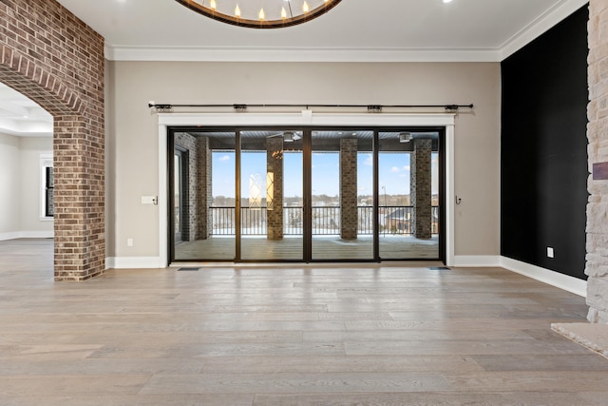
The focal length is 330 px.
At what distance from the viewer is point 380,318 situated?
9.57 ft

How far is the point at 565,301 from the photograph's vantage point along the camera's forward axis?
11.0ft

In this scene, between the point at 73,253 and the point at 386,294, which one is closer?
the point at 386,294

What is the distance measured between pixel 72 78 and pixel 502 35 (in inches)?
228

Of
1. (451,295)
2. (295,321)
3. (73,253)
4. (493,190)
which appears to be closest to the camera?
(295,321)

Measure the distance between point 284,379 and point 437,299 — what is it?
2.11 meters

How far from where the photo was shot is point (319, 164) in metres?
7.58

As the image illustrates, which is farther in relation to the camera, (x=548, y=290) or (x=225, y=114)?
(x=225, y=114)

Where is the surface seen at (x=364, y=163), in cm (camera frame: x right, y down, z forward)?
(153, -102, 841)

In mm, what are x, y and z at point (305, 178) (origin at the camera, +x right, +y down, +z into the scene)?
(23, -392, 5246)

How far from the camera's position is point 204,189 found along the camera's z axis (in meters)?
8.67

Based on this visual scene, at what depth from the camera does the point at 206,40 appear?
4.75 m

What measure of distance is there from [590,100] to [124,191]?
574 cm

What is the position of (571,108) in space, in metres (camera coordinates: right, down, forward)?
(3.03, -1.06, 3.74)

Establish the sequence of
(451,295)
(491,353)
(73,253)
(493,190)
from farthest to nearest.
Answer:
(493,190)
(73,253)
(451,295)
(491,353)

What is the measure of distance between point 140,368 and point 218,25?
13.3 feet

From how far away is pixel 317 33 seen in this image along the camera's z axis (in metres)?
4.55

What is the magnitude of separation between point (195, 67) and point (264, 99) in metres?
1.16

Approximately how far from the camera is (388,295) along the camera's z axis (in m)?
3.60

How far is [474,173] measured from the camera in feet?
16.8

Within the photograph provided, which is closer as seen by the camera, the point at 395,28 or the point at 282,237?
the point at 395,28

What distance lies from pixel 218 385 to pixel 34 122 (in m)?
10.5

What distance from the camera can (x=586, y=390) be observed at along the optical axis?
1.83 meters
